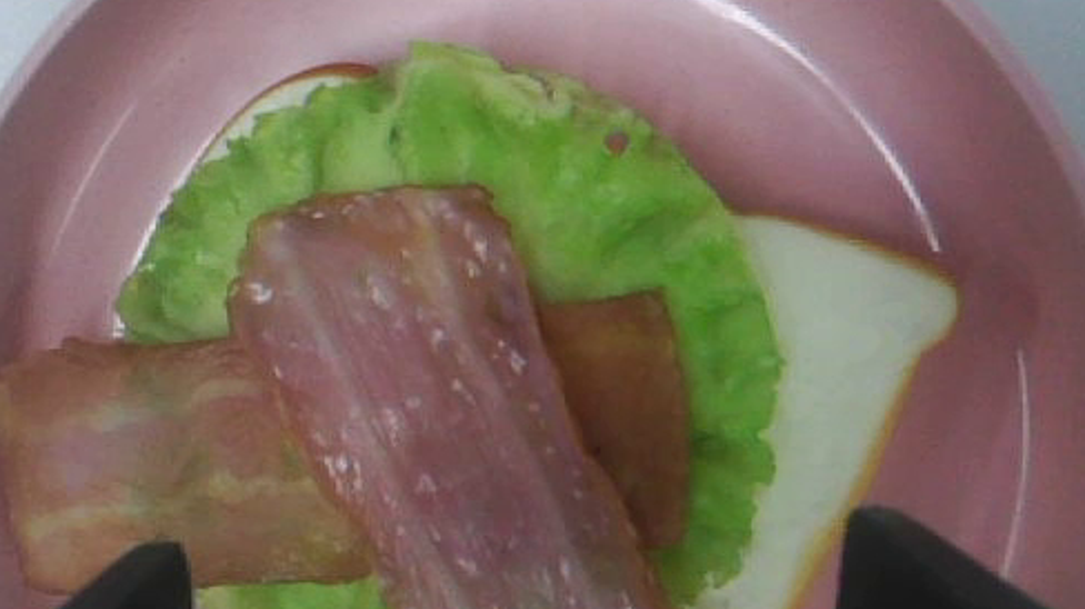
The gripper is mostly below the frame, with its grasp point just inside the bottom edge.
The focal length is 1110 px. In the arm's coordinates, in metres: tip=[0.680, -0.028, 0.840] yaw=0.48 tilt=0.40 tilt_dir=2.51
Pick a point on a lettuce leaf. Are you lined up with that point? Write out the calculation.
Lettuce leaf: at (539, 158)
Where the gripper would land: (553, 510)
Gap right in the image: about -0.004 m
Gap up in the image: about 0.056 m
Image right, in the arm's axes = (cos(yaw), sin(yaw)) = (cos(0.48), sin(0.48)) = (0.887, 0.462)
Image up, in the arm's axes = (-sin(yaw), cos(yaw)) = (-0.462, 0.887)
Move = gap right * image right + gap up * image up = -0.004 * (0.887, 0.462) + 0.056 * (-0.462, 0.887) = (-0.029, 0.048) m
Goal = tip + move = (0.680, -0.028) + (-0.029, 0.048) = (0.651, 0.020) m
Length of the move = sqrt((-0.029)^2 + 0.048^2) = 0.056 m
Lined up (within 0.02 m)? 0.056 >= 0.02, so no
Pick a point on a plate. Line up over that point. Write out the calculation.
Plate: at (1037, 381)
Where the gripper would land: (553, 510)
Gap right in the image: about 0.076 m
Gap up in the image: about 0.020 m
Image right, in the arm's axes = (cos(yaw), sin(yaw)) = (cos(0.48), sin(0.48)) = (0.887, 0.462)
Image up, in the arm's axes = (-sin(yaw), cos(yaw)) = (-0.462, 0.887)
Move = gap right * image right + gap up * image up = 0.076 * (0.887, 0.462) + 0.020 * (-0.462, 0.887) = (0.058, 0.053) m
Goal = tip + move = (0.680, -0.028) + (0.058, 0.053) = (0.738, 0.025) m
Length of the move = sqrt(0.058^2 + 0.053^2) = 0.079 m
Already lined up (within 0.02 m)? 0.079 >= 0.02, so no
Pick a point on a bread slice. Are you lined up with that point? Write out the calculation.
Bread slice: at (850, 336)
Where the gripper would land: (553, 510)
Gap right in the image: about 0.046 m
Gap up in the image: about 0.028 m
Image right, in the arm's axes = (cos(yaw), sin(yaw)) = (cos(0.48), sin(0.48)) = (0.887, 0.462)
Image up, in the arm's axes = (-sin(yaw), cos(yaw)) = (-0.462, 0.887)
Move = gap right * image right + gap up * image up = 0.046 * (0.887, 0.462) + 0.028 * (-0.462, 0.887) = (0.028, 0.046) m
Goal = tip + move = (0.680, -0.028) + (0.028, 0.046) = (0.708, 0.018) m
Length of the move = sqrt(0.028^2 + 0.046^2) = 0.054 m
Lined up (within 0.02 m)? 0.054 >= 0.02, so no
